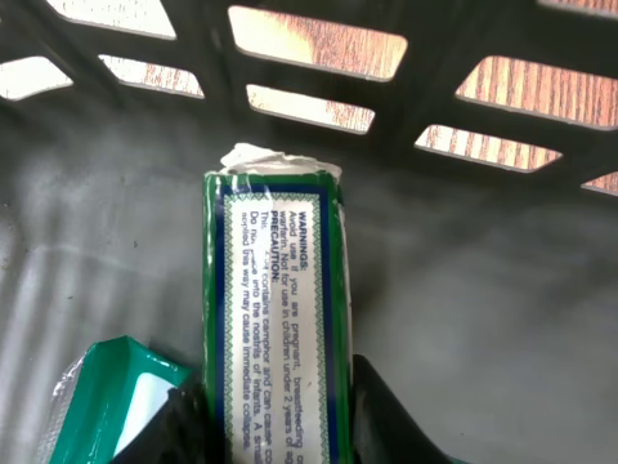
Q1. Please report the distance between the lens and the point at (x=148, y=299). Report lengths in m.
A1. about 0.106 meters

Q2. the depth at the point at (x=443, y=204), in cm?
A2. about 10.7 centimeters

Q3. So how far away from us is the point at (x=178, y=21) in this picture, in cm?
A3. about 6.3 centimeters

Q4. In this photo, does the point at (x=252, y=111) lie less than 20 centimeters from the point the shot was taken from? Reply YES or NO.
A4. YES

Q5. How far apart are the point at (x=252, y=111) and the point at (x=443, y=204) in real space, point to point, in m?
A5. about 0.053 meters

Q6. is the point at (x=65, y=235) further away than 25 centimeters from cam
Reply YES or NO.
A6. NO

